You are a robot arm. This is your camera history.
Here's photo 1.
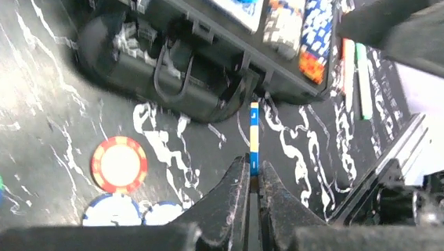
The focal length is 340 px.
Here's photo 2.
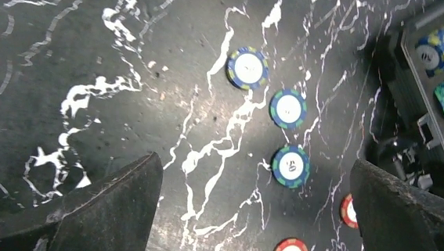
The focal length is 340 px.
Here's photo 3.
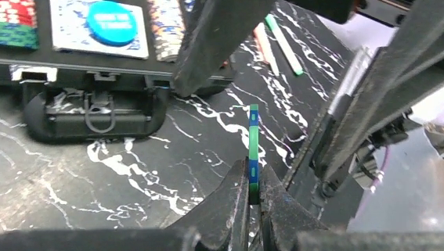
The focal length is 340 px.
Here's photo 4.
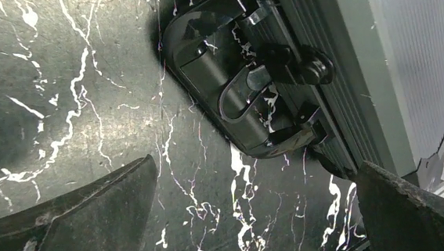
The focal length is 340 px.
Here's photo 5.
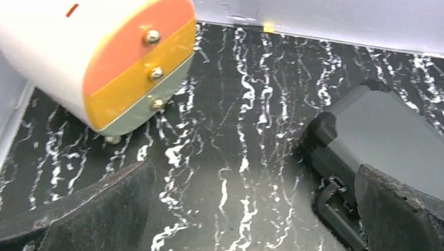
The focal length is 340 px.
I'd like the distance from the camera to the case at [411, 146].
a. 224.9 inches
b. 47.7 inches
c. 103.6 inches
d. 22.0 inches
d
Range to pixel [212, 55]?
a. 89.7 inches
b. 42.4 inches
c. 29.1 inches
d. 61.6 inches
c
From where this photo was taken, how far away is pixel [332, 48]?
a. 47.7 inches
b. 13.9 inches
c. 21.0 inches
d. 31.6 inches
d
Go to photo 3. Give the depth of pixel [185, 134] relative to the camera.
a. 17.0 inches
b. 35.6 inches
a
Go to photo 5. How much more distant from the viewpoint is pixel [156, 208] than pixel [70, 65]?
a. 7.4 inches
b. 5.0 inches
b
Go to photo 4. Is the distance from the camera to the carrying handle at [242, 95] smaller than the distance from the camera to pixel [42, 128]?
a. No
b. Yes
a
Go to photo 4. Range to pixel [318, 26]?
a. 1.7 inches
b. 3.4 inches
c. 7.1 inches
c
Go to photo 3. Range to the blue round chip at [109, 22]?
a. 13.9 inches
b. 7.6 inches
a
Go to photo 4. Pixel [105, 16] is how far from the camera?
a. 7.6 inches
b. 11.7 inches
a
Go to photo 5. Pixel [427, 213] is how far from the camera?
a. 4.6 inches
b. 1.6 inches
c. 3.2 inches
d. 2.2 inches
c
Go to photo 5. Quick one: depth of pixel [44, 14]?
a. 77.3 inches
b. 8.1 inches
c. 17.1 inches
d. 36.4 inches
c
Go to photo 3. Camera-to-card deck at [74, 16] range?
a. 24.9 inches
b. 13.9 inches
b
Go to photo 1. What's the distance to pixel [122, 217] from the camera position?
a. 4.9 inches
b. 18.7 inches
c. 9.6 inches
c
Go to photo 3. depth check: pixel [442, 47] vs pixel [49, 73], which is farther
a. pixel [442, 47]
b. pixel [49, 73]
b
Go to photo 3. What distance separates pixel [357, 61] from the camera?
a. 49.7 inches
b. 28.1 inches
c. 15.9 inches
b
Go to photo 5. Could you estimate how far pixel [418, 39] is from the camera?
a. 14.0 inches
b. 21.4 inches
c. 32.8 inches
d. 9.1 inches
c
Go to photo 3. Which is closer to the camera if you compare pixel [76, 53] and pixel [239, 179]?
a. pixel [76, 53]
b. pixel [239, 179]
b
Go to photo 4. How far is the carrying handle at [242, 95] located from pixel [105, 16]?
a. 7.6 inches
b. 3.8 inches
b
